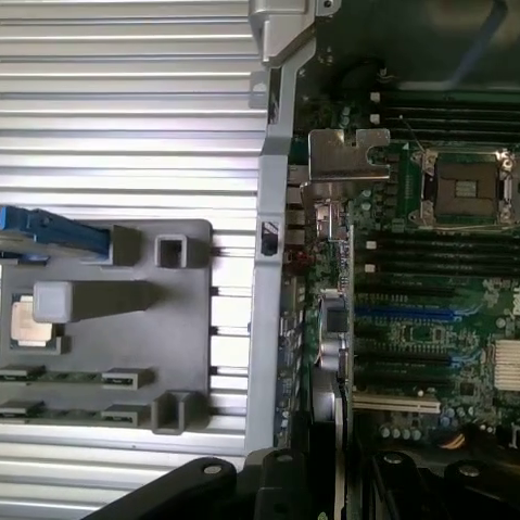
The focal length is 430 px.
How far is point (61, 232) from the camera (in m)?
0.32
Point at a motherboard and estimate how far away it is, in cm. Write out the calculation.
Position in the image: (489, 302)
Endpoints: (467, 93), (467, 423)
Span in the image = 423 - 93 = 330 px
Physical span: about 30.0 cm
Distance from the camera = focal length * physical span / span in the image = 430 * 30.0 / 330 = 39.1 cm
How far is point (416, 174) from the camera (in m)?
0.39
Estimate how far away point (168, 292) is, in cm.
41.7
